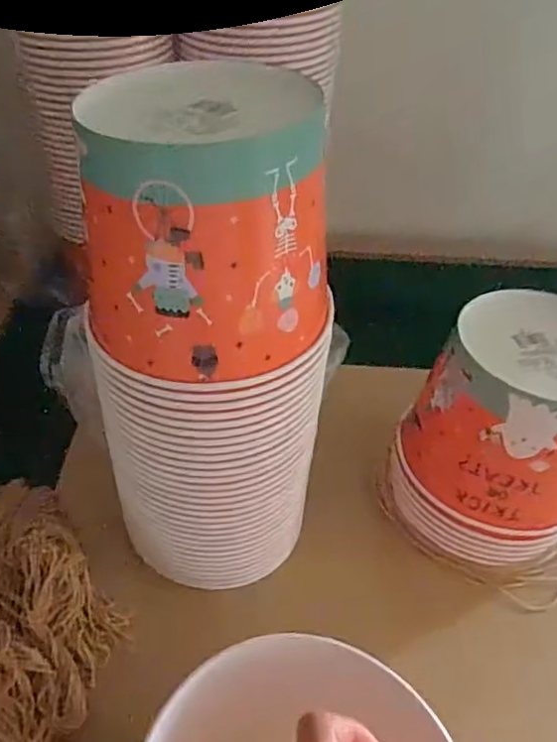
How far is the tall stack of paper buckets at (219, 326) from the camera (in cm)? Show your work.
Opposite edges: (196, 59), (216, 589)
Real span ~ 36.5 cm
Span in the image = sqrt((216 - 196)**2 + (589 - 59)**2) = 530 px
Focal length ~ 600 px
Distance from the camera = focal length * real span / span in the image = 600 * 36.5 / 530 = 41.3 cm
